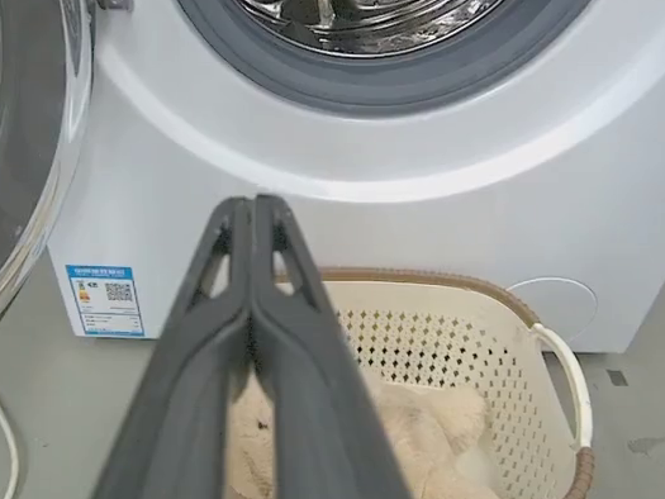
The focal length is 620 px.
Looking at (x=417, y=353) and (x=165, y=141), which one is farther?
(x=417, y=353)

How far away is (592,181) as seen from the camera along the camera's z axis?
21.70 inches

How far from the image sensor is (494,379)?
0.64 meters

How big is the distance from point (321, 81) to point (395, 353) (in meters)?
0.31

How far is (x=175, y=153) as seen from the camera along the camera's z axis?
1.699ft

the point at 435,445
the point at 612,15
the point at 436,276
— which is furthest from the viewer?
the point at 436,276

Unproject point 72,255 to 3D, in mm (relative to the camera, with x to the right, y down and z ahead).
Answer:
(-257, 7, 597)

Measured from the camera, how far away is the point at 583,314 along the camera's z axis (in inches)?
26.46

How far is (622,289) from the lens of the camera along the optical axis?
2.119 feet

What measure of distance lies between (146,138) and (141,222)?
94 millimetres

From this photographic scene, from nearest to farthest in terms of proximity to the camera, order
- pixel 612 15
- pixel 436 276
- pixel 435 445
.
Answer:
1. pixel 612 15
2. pixel 435 445
3. pixel 436 276

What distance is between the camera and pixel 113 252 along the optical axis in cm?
59.6

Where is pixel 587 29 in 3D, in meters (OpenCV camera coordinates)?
(0.194, -0.168, 0.478)

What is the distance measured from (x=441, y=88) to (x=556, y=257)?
213 millimetres

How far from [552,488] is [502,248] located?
20.5cm

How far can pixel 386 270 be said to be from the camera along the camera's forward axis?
61.7 centimetres

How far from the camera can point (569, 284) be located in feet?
2.10

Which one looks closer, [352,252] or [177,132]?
[177,132]

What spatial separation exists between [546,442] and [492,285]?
141 millimetres

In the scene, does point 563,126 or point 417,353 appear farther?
point 417,353

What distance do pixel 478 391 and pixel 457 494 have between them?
0.16m

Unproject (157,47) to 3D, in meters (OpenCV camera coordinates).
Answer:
(-0.140, -0.161, 0.472)

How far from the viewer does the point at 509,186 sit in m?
0.55
